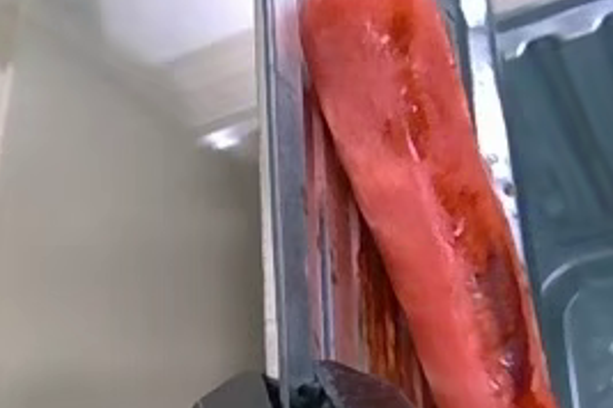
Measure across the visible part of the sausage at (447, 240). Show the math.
Real size ≈ 1.9 cm
Edges: (383, 262), (506, 222)
Size in the image = √((506 − 383)² + (262 − 222)²) = 129 px
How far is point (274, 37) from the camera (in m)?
0.114
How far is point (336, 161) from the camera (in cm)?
12.5
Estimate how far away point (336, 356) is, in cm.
11.8
